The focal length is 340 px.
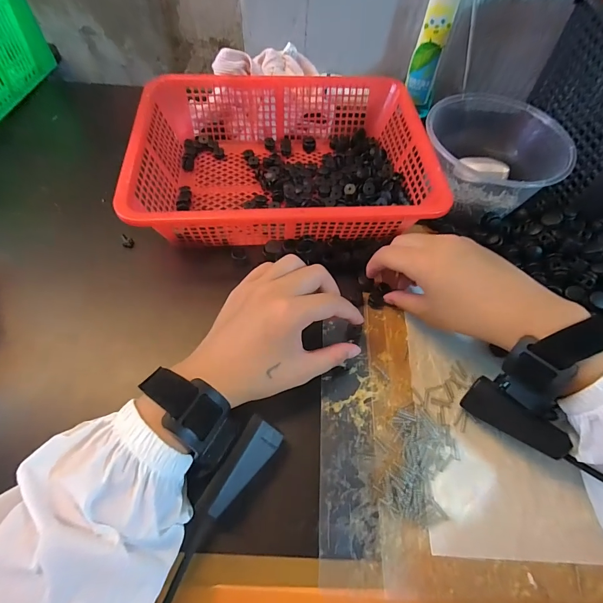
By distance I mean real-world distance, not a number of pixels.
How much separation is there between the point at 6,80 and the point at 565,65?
66.7 centimetres

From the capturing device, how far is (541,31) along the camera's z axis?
0.43 m

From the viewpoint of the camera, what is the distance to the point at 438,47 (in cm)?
42.1

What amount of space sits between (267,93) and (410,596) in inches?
19.36

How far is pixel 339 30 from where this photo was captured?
45.0 cm

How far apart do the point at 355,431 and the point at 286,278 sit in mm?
135

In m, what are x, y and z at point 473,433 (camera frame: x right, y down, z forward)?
(0.140, 0.108, 0.278)

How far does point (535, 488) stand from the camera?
25.8 cm

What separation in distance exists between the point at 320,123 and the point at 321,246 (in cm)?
19.8

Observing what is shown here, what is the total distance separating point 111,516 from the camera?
194 mm

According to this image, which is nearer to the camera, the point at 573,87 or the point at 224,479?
the point at 224,479

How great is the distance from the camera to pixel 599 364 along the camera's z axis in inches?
8.39

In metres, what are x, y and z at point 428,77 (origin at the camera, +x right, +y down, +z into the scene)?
(0.167, -0.296, 0.450)

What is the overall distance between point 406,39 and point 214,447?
524mm

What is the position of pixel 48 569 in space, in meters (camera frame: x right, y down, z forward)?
(-0.129, 0.137, 0.174)

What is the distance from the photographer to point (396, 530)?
0.24 meters

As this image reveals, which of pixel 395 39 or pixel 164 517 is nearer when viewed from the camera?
pixel 164 517

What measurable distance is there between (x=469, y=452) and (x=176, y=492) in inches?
8.62

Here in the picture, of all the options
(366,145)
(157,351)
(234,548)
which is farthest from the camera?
(366,145)

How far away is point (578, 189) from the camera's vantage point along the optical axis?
345 millimetres

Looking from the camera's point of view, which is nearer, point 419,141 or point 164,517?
point 164,517

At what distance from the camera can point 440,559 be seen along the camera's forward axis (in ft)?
0.77

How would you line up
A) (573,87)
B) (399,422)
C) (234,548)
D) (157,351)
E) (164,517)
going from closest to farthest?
1. (164,517)
2. (234,548)
3. (399,422)
4. (157,351)
5. (573,87)
